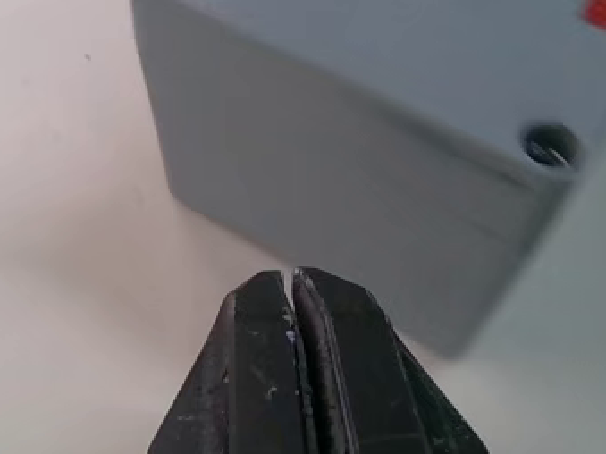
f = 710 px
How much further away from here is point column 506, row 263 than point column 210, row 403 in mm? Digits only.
44
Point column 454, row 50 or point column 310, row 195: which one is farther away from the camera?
point column 310, row 195
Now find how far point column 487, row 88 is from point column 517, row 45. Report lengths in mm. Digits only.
10
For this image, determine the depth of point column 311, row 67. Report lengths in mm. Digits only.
102
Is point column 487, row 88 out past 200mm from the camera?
Nope
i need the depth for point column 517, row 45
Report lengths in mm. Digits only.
104
